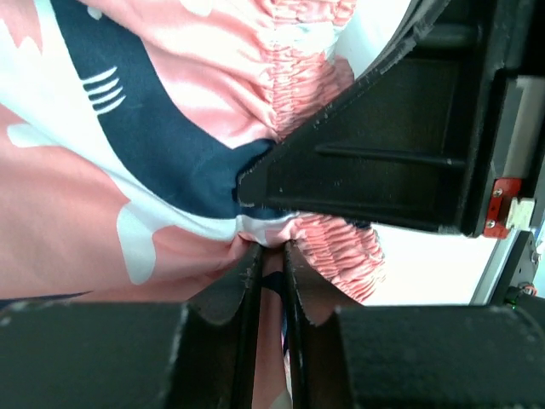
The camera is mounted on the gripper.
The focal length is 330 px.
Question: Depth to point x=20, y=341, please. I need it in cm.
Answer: 3.1 cm or so.

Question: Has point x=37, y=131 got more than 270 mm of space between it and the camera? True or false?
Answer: false

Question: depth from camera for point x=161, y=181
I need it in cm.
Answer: Its depth is about 12.9 cm.

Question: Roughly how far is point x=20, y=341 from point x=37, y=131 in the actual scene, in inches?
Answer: Around 4.0 in, point to point.

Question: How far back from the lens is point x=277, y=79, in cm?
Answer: Around 13.4 cm.

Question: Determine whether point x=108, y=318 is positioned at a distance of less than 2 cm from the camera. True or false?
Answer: false

